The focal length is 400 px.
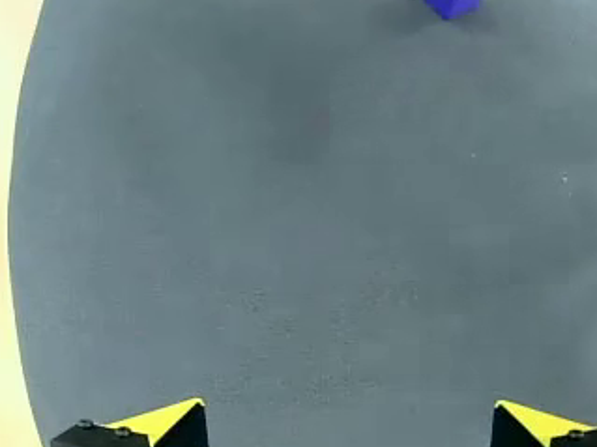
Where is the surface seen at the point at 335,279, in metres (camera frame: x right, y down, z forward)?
(0.020, 0.031, 0.213)

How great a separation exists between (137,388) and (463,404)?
0.655ft

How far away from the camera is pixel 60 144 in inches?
10.31

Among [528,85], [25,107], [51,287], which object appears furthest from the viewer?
[25,107]

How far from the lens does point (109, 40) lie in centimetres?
27.2

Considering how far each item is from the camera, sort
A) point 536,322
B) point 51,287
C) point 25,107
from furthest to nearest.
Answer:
point 25,107
point 51,287
point 536,322

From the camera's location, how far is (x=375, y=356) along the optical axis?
203 millimetres

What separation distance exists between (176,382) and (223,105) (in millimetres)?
174

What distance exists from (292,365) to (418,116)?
162 millimetres

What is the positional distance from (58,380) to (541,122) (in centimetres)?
37.4

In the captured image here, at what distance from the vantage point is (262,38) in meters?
0.25

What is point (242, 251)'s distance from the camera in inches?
8.83

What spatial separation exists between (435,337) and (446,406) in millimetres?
41

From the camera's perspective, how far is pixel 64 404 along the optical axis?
0.752ft

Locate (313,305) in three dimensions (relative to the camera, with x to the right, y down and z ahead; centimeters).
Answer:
(0.8, 4.5, 21.3)

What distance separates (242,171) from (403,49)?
128 millimetres

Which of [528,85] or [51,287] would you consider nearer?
[528,85]

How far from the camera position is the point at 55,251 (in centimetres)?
24.8

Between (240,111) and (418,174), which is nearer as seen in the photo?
(418,174)

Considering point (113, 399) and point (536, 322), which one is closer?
point (536, 322)

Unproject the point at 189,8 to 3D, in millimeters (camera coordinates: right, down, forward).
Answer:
(-87, -165, 263)

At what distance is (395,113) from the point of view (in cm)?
22.4

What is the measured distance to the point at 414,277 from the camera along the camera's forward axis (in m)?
0.21
